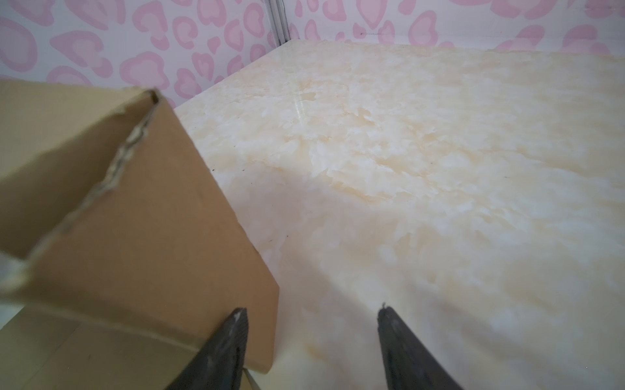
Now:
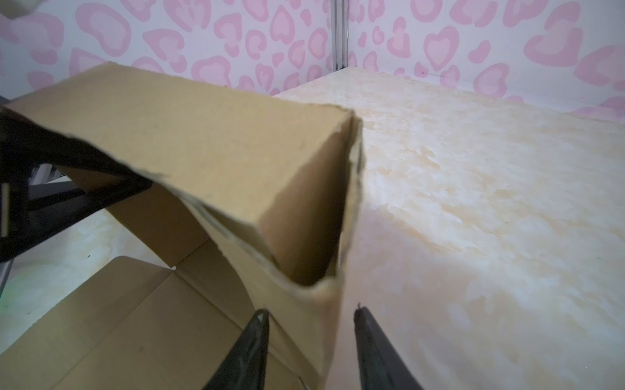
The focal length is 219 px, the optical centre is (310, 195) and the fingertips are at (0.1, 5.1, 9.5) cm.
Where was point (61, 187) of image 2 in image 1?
out of view
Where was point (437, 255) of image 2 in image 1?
[370, 206]
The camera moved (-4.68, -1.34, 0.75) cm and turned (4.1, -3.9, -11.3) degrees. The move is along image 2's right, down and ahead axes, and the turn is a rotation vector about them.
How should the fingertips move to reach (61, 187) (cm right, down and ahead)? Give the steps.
In image 1: out of view, so can't triangulate
Depth ≈ 13.5 cm
Right of the camera = (x - centre x) · depth / focal length = (61 - 310) · 13.5 / 219 = -15.3 cm
Down from the camera = (y - centre y) · depth / focal length = (187 - 195) · 13.5 / 219 = -0.5 cm
Offset = (right, down, depth) - fingertips = (-15.3, -0.5, 13.5) - (0.1, 5.1, 9.5) = (-15.4, -5.6, 4.0) cm
Would closing now pinch that exact spot? no
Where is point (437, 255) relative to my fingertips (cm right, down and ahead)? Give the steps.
In image 1: (370, 206)
Lens distortion: small
With the camera's turn undone = (370, 206) rotated by (-4.1, 3.9, 11.3) degrees = (382, 236)
Disparity in x = 382 - 437 = -55 px
Pixels from centre = 382 - 310 = 72 px
Depth = (focal length · move right - pixels from centre · move ahead) / disparity = (219 · (-4.68) - 72 · 0.75) / (-55) = (-1024.92 - 54) / (-55) = -1078.92 / (-55) = 19.6 cm
Right of the camera ≈ 11.5 cm
Down from the camera ≈ 5.0 cm
Offset = (right, down, depth) - fingertips = (11.5, 5.0, 19.6) - (0.1, 5.1, 9.5) = (11.4, -0.1, 10.1) cm
Would closing now pinch that exact spot? no
